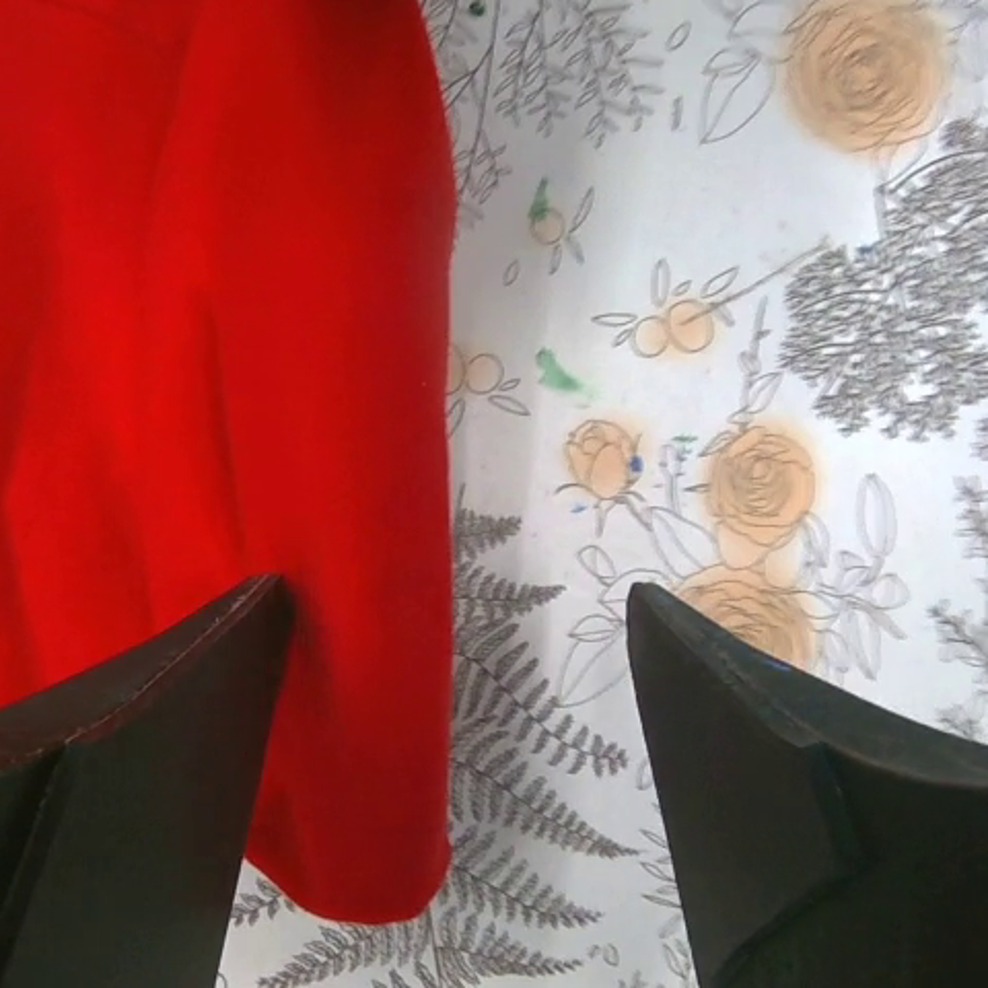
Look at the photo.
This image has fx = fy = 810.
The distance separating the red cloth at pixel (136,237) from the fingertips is 0.110 m.
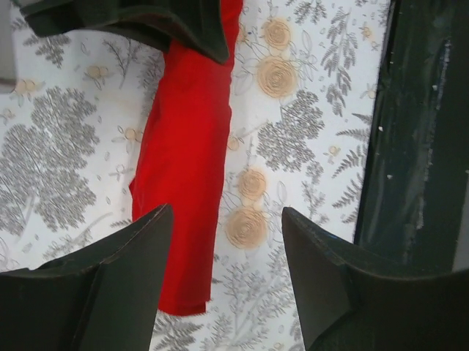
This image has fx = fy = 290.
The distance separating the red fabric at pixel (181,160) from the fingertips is 0.061 m.
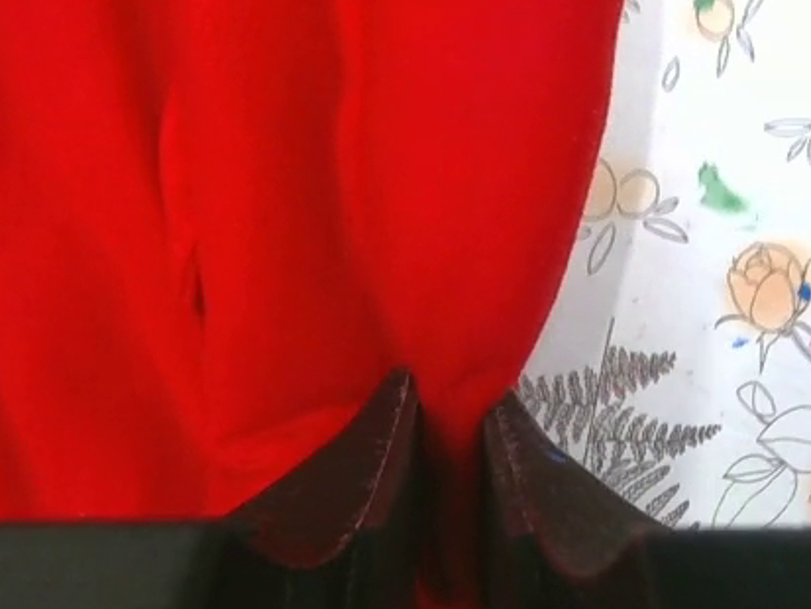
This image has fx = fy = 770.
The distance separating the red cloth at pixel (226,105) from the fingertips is 0.068 m.
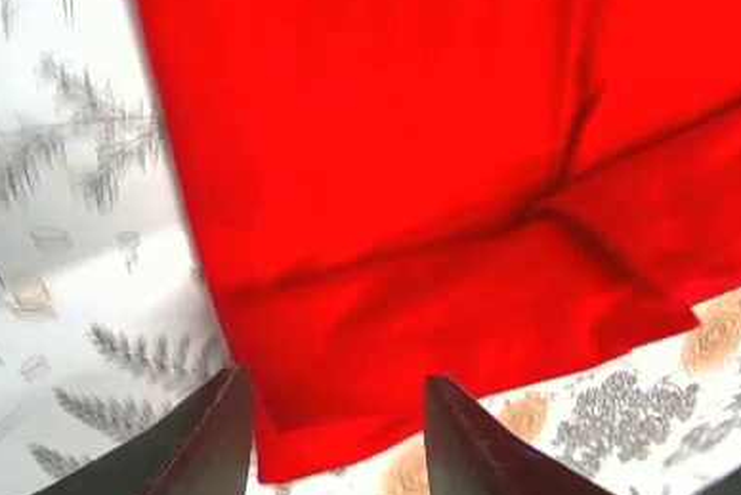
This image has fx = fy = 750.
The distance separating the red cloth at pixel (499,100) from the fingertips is 0.102 m.
